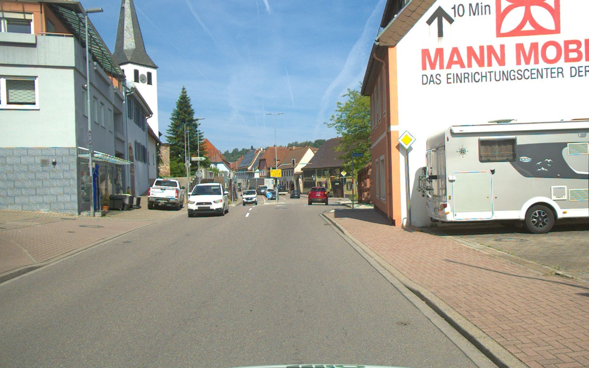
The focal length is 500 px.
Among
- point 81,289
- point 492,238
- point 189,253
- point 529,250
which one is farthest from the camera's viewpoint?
point 492,238

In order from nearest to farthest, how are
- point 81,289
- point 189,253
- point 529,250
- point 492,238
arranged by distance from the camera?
point 81,289
point 529,250
point 189,253
point 492,238

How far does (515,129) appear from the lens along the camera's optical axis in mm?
13153

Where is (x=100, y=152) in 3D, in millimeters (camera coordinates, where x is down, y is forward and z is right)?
(-1372, 25356, -10166)

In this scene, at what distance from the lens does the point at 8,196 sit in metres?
19.5

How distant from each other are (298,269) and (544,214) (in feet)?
26.6

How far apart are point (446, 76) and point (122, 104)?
23374 millimetres

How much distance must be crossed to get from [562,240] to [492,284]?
5411 mm

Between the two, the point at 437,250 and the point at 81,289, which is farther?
the point at 437,250

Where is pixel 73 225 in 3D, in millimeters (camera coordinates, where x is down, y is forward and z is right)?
(1494, 17345, -7897)

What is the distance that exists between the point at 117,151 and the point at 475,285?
27.7 m

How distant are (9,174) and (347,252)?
49.8 ft

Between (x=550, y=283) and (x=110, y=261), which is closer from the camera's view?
(x=550, y=283)

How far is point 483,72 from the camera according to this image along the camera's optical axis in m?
15.1

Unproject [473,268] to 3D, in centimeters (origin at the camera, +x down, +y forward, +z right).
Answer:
(140, 836, 293)

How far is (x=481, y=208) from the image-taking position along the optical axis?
13.3m

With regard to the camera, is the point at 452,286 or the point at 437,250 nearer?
the point at 452,286

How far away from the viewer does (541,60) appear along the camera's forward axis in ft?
52.5

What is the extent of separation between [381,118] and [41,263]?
44.9 ft

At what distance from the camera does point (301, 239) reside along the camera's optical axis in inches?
544

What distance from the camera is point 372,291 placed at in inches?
277

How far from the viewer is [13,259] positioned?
10683mm

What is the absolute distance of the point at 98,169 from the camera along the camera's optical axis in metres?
21.4
